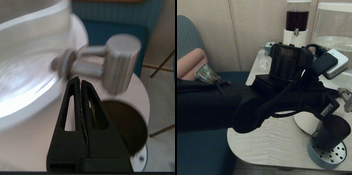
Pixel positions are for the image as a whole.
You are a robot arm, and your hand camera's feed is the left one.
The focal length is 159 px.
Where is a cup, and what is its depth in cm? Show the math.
Position in the image: (127, 126)
Endpoints: (117, 101), (142, 146)
Size in the image = √((142 - 117)² + (146 - 101)²) = 51 px
Actual size ≈ 6.4 cm
Depth = focal length · actual size / size in the image = 159 · 6.4 / 51 = 20.0 cm
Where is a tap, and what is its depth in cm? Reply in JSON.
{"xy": [119, 63], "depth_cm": 11.9}
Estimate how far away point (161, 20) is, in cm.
103.2
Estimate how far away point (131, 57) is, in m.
0.114
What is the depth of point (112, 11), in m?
1.051
